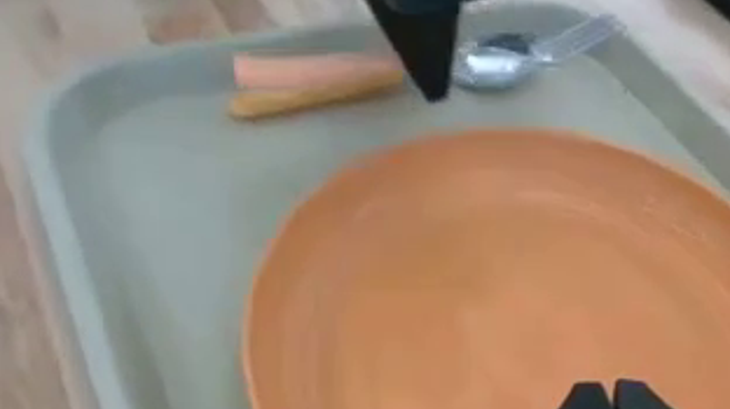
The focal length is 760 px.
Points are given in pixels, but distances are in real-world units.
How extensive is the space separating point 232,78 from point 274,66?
2.3cm

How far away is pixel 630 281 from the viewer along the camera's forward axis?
13.71 inches

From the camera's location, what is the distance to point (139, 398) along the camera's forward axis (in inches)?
11.87

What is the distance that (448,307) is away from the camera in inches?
13.20

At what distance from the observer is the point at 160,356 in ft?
1.032

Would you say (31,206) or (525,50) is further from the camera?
(525,50)

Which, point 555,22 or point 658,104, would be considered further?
point 555,22

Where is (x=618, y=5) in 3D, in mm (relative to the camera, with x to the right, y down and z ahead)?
(186, -147, 551)

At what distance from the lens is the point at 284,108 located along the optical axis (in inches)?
16.93

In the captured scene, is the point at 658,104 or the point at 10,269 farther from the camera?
the point at 658,104

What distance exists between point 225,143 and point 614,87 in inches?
9.19

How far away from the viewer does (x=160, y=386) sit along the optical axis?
305 millimetres

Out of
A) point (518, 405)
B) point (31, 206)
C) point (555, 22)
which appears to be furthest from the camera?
point (555, 22)

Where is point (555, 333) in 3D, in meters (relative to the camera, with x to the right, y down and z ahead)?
(0.084, 0.057, 0.325)

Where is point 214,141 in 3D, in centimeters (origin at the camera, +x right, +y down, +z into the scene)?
(-7.2, -3.0, 41.0)

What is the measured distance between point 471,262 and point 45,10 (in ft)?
0.964

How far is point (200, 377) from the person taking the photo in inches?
12.13

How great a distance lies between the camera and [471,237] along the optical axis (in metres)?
0.365

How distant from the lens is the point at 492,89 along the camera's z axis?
46.0 centimetres

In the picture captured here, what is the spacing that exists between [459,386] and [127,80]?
0.770 feet

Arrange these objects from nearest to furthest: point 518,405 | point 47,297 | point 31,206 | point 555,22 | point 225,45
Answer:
point 518,405 < point 47,297 < point 31,206 < point 225,45 < point 555,22

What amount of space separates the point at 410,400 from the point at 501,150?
14.3 centimetres

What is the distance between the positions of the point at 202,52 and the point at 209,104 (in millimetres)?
27
